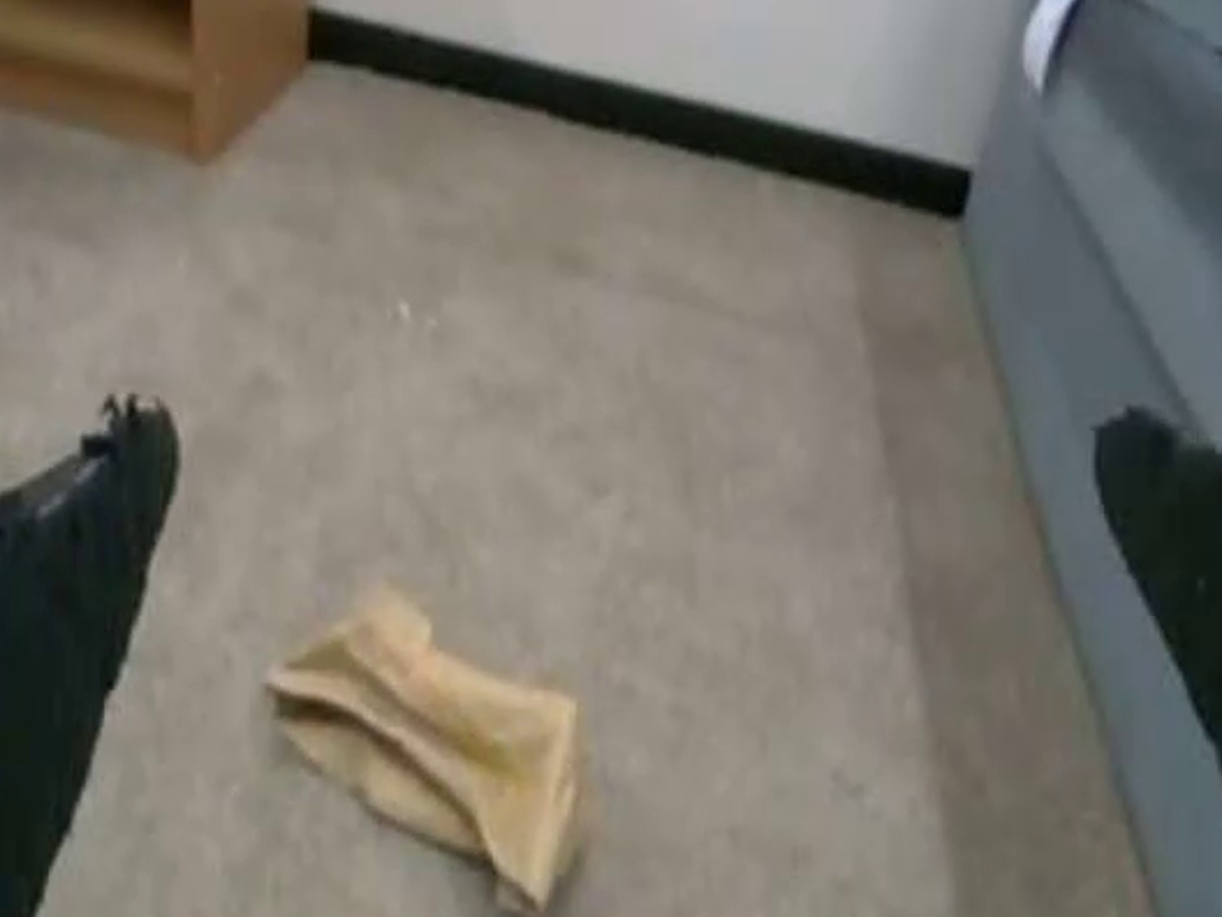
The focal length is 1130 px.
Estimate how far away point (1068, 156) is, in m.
0.91
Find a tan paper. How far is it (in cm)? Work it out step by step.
Pixel: (459, 753)
Edges: (309, 646), (581, 827)
Apparent size = √((581 - 309)² + (827 - 646)²) = 327 px
True size ≈ 16.6 cm
Distance from the camera = focal length · true size / apparent size = 1130 · 16.6 / 327 = 57.4 cm
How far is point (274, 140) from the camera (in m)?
1.21
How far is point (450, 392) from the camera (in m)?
0.91
